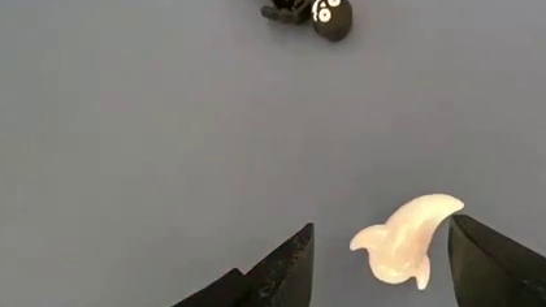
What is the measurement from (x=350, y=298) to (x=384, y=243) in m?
0.021

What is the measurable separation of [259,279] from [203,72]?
0.075 meters

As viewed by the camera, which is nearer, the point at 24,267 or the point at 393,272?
the point at 393,272

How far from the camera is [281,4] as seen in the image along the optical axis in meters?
0.121

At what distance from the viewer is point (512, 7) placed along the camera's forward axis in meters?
0.118

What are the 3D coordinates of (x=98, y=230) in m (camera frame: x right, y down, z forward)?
(-0.050, 0.022, 0.129)

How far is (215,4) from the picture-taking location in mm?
131

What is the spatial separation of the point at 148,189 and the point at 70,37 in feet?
0.170

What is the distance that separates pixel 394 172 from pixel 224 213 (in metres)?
0.051

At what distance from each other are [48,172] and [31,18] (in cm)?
4.7

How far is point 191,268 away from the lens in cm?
12.4

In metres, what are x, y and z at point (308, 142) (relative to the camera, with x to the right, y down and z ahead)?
(0.011, -0.003, 0.123)

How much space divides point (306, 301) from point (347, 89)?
6.2cm

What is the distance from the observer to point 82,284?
0.128m

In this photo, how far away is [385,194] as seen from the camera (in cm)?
11.8

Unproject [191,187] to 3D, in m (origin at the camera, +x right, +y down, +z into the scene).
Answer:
(-0.023, 0.010, 0.126)

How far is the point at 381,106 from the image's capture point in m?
0.121

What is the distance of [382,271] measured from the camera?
108 millimetres

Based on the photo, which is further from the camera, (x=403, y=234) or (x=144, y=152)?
(x=144, y=152)

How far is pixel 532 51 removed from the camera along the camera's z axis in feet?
0.382

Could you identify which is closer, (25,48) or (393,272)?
(393,272)
